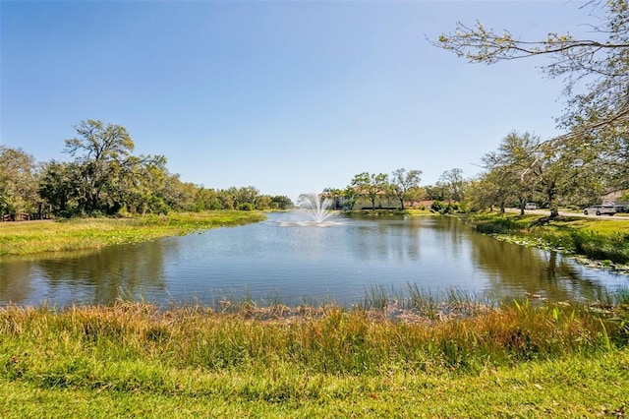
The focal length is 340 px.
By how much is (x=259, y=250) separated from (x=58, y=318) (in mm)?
15918

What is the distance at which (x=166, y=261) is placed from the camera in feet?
63.1

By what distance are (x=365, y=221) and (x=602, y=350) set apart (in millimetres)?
48953

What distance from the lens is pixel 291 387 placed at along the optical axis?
4750 millimetres

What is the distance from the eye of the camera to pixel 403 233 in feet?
113

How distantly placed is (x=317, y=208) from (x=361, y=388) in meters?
55.4

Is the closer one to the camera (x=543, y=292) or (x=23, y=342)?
(x=23, y=342)

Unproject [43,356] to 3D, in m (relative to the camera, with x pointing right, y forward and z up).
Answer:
(-4.31, 5.36, -2.34)

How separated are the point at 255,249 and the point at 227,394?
19438mm

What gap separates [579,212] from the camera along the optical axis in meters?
38.9

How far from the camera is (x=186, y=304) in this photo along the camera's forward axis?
10234mm

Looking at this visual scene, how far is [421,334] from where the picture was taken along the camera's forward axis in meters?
6.57

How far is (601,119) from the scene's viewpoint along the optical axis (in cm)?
631

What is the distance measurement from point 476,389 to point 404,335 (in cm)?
204

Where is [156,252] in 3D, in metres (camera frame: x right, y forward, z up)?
(-10.52, 22.45, -2.85)

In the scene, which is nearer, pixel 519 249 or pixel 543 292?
pixel 543 292

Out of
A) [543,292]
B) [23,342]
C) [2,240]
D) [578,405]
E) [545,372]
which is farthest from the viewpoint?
[2,240]

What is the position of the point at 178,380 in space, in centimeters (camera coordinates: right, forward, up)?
(-197, 487, -247)

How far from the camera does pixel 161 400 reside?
430 cm

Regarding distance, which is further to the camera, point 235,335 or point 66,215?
point 66,215

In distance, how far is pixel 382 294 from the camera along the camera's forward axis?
10.7 meters

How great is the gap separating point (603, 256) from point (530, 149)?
15717 millimetres

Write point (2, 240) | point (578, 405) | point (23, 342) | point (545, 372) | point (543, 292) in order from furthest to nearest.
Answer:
point (2, 240) > point (543, 292) > point (23, 342) > point (545, 372) > point (578, 405)
